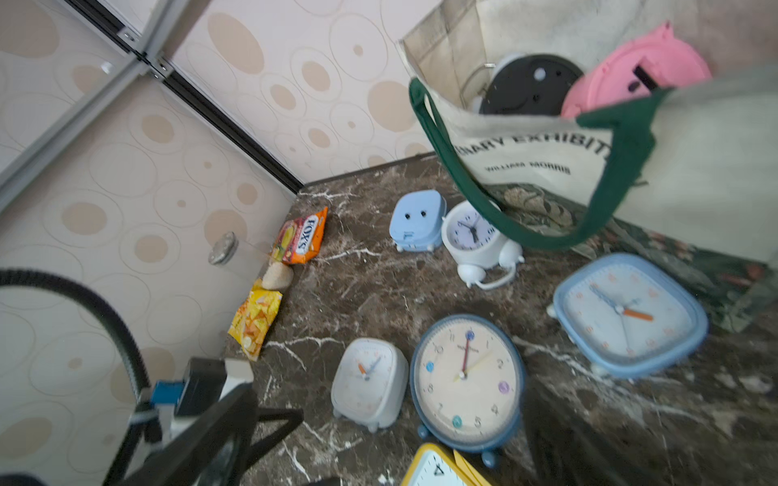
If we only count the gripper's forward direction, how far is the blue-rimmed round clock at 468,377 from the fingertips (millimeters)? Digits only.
138
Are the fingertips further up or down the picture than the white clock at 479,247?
Down
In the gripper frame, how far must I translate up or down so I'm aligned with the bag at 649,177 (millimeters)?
up by 43
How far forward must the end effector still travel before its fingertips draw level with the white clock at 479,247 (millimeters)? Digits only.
257
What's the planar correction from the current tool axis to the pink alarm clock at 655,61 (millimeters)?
right by 223 and up by 112
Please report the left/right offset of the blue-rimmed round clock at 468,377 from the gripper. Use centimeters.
right by 8.6
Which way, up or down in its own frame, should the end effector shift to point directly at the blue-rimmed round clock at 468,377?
down
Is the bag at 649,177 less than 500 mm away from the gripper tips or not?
Yes
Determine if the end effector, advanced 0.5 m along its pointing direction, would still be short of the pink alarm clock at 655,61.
No
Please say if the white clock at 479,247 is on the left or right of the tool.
right
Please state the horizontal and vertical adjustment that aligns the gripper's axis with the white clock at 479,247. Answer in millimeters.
right by 119 and down by 80
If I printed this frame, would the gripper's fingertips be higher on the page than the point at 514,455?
Yes
